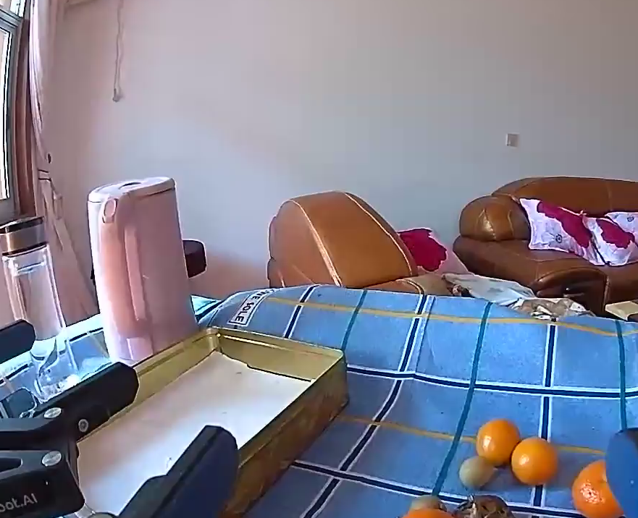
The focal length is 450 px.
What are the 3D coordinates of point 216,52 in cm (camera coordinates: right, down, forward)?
(-66.0, -121.5, 239.9)

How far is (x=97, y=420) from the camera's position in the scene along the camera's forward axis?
5.83 inches

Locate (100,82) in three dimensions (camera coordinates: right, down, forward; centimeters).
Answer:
(-136.9, -106.8, 231.1)

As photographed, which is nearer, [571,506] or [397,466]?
[571,506]

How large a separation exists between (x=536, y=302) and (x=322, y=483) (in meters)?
1.316

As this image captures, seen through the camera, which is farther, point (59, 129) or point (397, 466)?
point (59, 129)

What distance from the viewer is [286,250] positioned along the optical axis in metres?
1.958

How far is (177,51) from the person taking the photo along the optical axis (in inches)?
92.77

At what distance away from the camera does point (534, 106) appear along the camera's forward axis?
274.9 centimetres

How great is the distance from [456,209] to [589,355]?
8.374 feet

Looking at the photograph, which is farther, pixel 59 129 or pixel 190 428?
pixel 59 129

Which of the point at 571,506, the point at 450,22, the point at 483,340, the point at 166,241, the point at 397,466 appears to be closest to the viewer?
the point at 571,506

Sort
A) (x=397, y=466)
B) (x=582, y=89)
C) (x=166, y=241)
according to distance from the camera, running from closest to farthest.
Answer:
1. (x=397, y=466)
2. (x=166, y=241)
3. (x=582, y=89)

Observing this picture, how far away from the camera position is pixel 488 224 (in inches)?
100.01

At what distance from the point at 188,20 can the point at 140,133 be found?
0.719 meters

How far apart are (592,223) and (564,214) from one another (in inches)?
8.59

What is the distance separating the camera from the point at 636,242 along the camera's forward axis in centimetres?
230.0

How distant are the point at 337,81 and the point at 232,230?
108.4 cm

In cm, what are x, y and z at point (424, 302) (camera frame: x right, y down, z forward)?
(12.5, 5.1, 51.9)

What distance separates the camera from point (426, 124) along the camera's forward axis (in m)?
2.679

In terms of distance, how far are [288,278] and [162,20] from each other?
177.1cm

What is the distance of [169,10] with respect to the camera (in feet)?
7.492

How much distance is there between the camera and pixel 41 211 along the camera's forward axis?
2.072m
